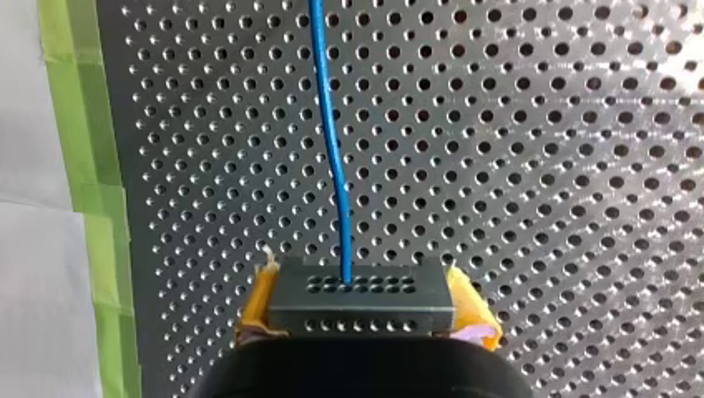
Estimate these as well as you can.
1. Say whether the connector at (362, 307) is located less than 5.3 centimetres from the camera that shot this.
No
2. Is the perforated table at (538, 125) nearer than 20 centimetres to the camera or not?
No
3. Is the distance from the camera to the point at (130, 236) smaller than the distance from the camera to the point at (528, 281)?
No
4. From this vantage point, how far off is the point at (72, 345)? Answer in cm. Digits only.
46.1
